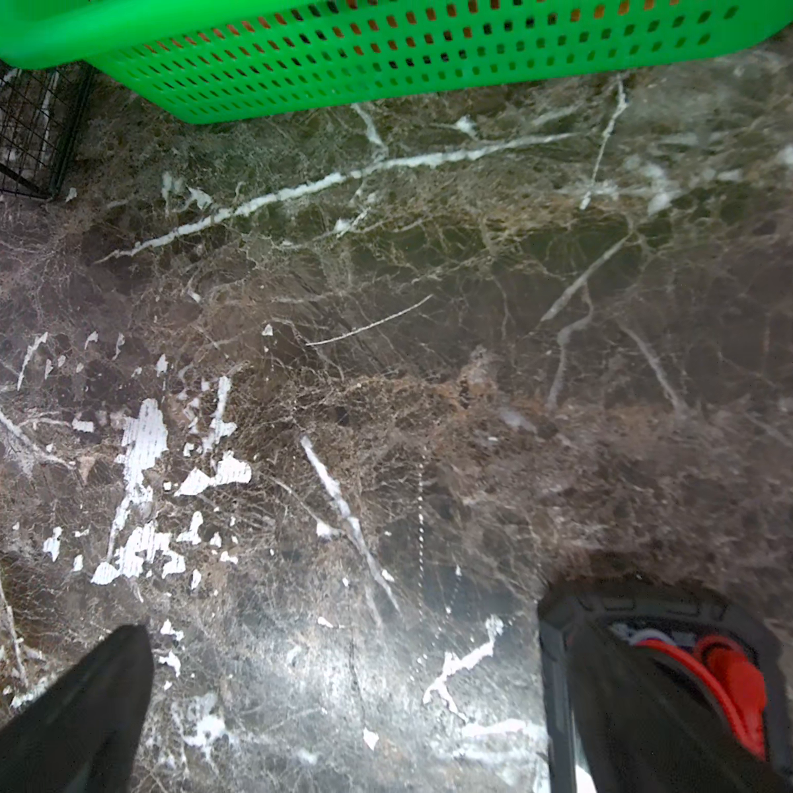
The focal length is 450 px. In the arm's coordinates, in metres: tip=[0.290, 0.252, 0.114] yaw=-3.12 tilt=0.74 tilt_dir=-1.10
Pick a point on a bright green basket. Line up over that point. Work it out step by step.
Bright green basket: pixel (223, 59)
Going straight down, the gripper lands at: (447, 571)
Gap right in the image ≈ -0.080 m
Gap up in the image ≈ 0.205 m
Image right, in the arm's axes = (cos(yaw), sin(yaw)) = (cos(-3.12), sin(-3.12)) = (-1.000, -0.022)
Image up, in the arm's axes = (-sin(yaw), cos(yaw)) = (0.022, -1.000)
Move = gap right * image right + gap up * image up = -0.080 * (-1.000, -0.022) + 0.205 * (0.022, -1.000) = (0.085, -0.203) m
Goal = tip + move = (0.290, 0.252) + (0.085, -0.203) = (0.375, 0.049) m
Length of the move = sqrt(0.085^2 + (-0.203)^2) = 0.220 m
Lined up to begin with (within 0.02 m)? 0.220 >= 0.02, so no
